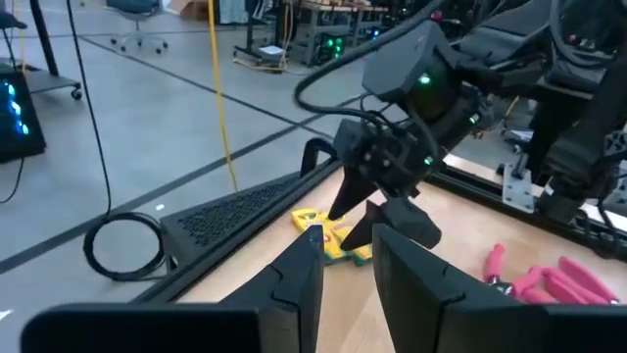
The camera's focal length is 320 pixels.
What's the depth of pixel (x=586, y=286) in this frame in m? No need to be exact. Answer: Approximately 0.42 meters.
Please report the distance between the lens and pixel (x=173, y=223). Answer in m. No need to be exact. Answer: Approximately 0.75 meters.
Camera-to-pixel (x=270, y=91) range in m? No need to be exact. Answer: Approximately 3.56 meters.
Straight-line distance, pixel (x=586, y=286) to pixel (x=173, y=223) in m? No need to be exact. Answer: Approximately 0.77 meters.
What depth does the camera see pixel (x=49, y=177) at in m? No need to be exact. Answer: Approximately 1.73 meters.
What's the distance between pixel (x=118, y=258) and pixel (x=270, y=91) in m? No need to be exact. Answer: Approximately 2.60 meters.
